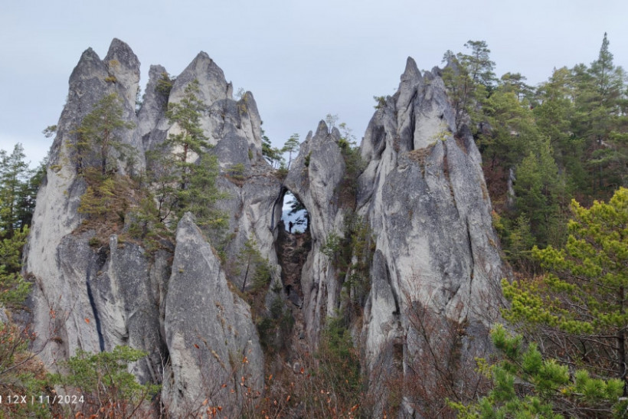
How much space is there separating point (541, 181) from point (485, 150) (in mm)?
5094

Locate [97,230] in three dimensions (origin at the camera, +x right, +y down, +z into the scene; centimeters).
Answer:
(-1326, 131, 2023)

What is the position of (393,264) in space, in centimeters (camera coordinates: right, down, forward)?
(432, 300, 1798)

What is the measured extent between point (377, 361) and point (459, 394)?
8.00 m

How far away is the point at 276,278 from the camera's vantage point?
1083 inches

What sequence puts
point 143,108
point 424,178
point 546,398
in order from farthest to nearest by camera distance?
point 143,108
point 424,178
point 546,398

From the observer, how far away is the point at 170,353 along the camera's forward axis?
16.5 meters

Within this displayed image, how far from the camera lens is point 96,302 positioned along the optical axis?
1842cm

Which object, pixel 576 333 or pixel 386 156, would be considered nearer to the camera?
pixel 576 333

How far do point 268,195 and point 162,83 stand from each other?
1805 centimetres

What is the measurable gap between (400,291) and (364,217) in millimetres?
7765

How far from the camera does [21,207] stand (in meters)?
28.3

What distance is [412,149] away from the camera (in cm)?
2384

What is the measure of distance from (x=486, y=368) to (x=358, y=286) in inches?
552

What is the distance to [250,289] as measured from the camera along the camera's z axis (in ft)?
81.1

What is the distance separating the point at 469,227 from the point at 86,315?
21.6 meters

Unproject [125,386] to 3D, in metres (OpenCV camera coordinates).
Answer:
(-4.82, 4.52, 8.43)

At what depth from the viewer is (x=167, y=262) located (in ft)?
63.3

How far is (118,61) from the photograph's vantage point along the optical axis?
29.1m

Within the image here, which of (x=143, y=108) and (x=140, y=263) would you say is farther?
(x=143, y=108)

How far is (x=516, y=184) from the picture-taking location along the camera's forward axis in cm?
2066

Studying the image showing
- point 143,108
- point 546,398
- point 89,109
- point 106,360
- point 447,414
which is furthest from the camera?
point 143,108
